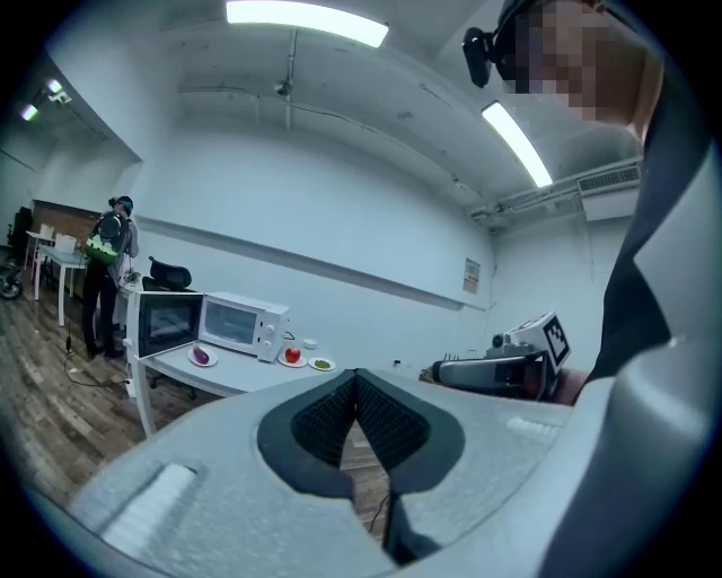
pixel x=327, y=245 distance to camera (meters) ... 1.86
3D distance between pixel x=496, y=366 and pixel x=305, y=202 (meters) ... 2.07
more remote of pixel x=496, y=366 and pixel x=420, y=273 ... pixel x=420, y=273
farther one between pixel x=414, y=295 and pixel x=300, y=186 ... pixel x=414, y=295
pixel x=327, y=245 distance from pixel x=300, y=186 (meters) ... 0.77
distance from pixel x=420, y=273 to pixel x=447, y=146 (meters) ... 1.80
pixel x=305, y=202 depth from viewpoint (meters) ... 1.77
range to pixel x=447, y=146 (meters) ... 1.74
